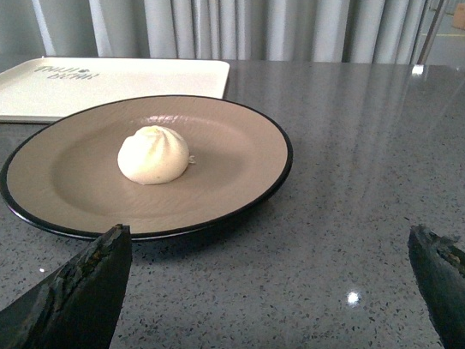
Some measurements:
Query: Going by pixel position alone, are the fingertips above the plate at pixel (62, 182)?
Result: No.
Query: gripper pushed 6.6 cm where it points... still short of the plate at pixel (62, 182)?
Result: yes
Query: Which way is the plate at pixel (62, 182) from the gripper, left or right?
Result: To reach the plate at pixel (62, 182), the hand has to go left.
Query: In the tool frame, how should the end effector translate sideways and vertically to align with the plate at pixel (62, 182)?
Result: The sideways and vertical offset from the gripper's axis to the plate at pixel (62, 182) is 14.3 cm left and 7.8 cm down.
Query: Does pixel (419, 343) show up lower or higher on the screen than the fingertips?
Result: In the picture, pixel (419, 343) appears lower than the fingertips.
